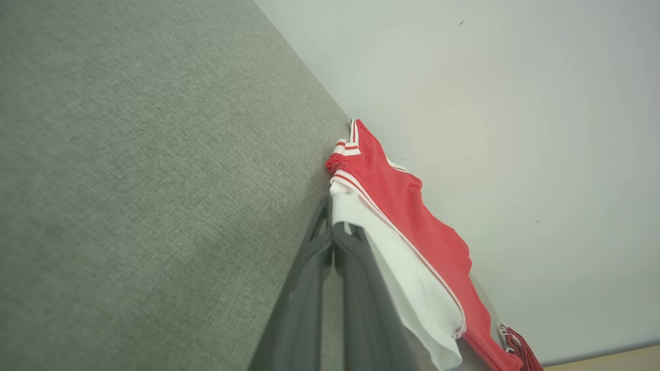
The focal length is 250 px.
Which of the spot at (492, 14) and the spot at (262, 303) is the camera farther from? spot at (492, 14)
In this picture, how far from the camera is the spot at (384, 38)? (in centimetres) 50.6
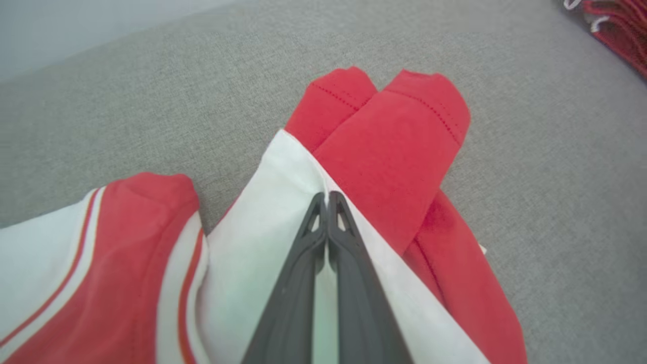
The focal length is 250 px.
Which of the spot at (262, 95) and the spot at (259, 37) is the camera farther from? spot at (259, 37)
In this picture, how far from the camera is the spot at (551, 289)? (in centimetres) 13.3
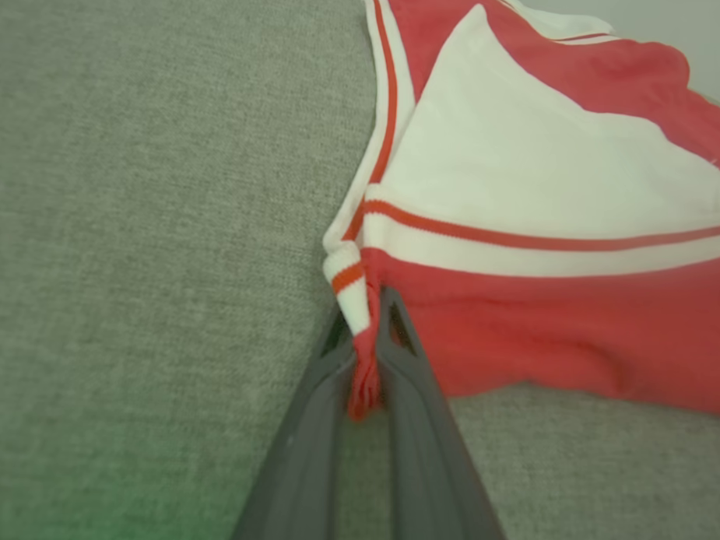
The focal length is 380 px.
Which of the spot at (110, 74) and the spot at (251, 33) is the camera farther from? spot at (251, 33)
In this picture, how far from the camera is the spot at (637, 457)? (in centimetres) 10.8
